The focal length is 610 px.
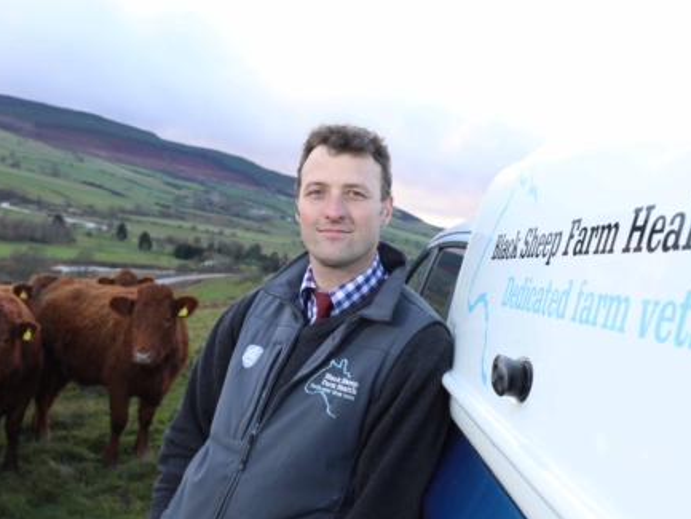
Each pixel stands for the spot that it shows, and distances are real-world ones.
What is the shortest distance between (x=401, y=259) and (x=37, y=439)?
6.42 metres

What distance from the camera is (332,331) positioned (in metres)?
2.08

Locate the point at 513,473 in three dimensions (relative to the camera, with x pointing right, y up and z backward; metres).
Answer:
(0.35, -0.44, -1.26)

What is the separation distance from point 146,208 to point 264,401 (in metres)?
77.6

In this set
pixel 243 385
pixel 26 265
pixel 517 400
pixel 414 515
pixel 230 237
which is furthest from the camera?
pixel 230 237

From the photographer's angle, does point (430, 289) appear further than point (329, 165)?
Yes

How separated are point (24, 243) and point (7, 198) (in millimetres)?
20634

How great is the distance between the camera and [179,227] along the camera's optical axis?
213 feet

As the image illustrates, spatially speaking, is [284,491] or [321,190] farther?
[321,190]

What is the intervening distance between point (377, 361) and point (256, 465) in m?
0.50

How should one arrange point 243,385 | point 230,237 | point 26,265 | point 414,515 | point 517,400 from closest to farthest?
point 517,400, point 414,515, point 243,385, point 26,265, point 230,237

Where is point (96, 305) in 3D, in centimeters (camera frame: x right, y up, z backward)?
(-302, -56, -734)

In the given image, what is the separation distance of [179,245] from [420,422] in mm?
50164

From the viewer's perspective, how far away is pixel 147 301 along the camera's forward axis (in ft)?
20.6

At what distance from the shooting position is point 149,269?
139 feet

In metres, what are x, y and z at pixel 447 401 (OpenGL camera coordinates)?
(0.30, -0.42, -1.82)

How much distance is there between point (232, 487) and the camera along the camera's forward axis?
188cm

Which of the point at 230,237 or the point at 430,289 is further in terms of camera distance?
the point at 230,237

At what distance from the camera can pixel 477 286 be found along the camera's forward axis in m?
1.95

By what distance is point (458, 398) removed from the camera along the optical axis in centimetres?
163

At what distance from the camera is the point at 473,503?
4.79 ft

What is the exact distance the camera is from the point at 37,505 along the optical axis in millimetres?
5410

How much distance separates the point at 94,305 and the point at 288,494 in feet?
20.5
